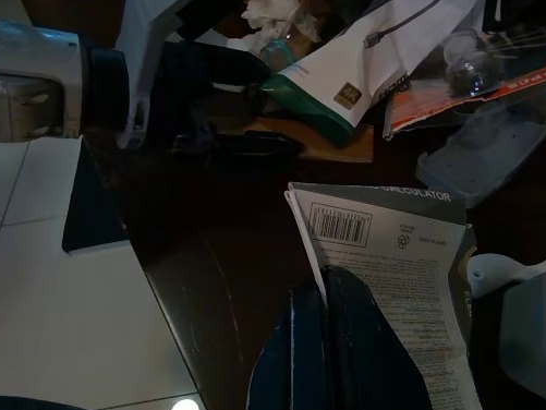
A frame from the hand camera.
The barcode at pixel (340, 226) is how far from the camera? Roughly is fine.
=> 5 inches
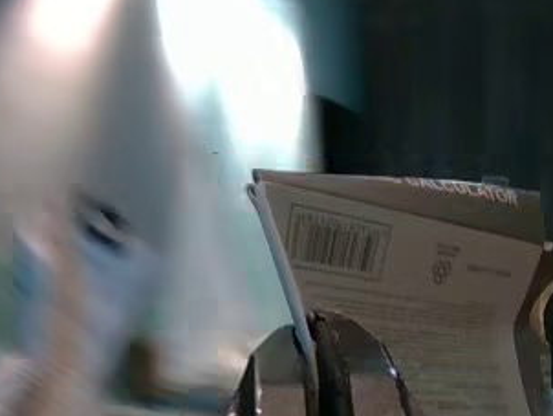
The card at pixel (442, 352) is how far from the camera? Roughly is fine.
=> 6 inches
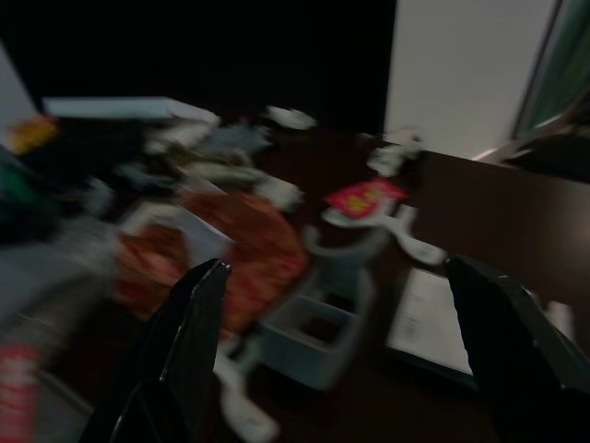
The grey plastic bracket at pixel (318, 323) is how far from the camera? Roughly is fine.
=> 10 inches
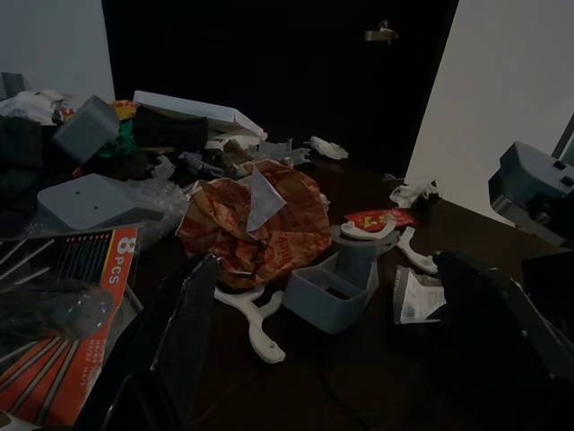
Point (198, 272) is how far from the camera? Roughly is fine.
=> 4 inches
